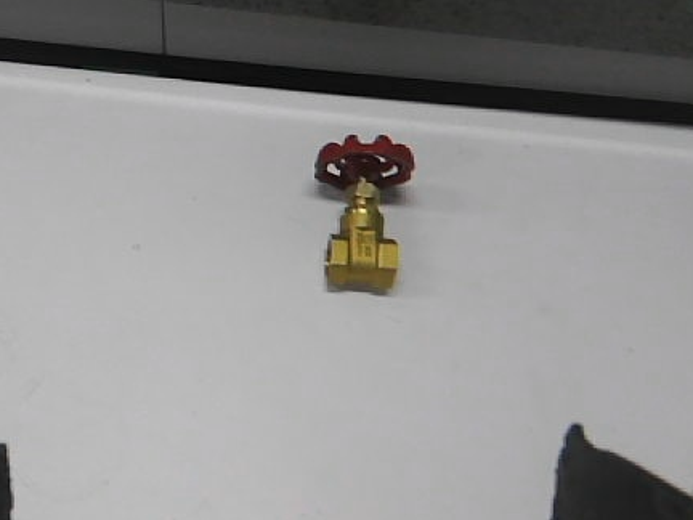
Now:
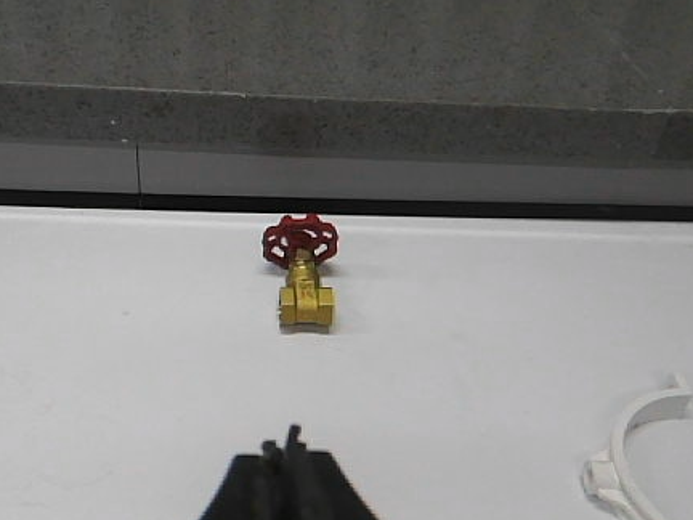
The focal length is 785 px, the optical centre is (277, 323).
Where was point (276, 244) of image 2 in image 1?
[333, 163]
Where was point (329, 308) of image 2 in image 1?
[391, 271]
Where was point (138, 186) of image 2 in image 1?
[162, 46]
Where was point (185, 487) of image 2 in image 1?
[191, 514]
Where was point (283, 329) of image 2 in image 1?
[329, 286]
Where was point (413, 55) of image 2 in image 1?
out of view
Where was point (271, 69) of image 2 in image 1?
out of view
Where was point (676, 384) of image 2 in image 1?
out of view
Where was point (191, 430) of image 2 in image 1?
[205, 432]
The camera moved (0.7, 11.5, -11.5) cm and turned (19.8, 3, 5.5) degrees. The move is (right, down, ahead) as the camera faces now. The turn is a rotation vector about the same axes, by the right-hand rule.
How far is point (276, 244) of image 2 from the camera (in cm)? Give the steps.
In image 1: (333, 163)
Lens distortion: small
With the camera's turn undone = (333, 163) rotated by (-19.8, -3, -5.5) degrees = (289, 434)
Shift in y = 434 - 244 = 190 px
Pixels from centre = 434 - 323 = 111 px
Depth = (focal length * move down - pixels from centre * move ahead) / shift = (785 * 11.5 - 111 * (-11.5)) / 190 = (9027.5 - (-1276.5)) / 190 = 10304 / 190 = 54.2 cm
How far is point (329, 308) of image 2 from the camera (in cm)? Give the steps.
In image 1: (391, 271)
Lens distortion: small
With the camera's turn undone = (391, 271) rotated by (-19.8, -3, -5.5) degrees = (360, 538)
Shift in y = 538 - 308 = 230 px
Pixels from centre = 538 - 323 = 215 px
Depth = (focal length * move down - pixels from centre * move ahead) / shift = (785 * 11.5 - 215 * (-11.5)) / 230 = (9027.5 - (-2472.5)) / 230 = 11500 / 230 = 50.0 cm
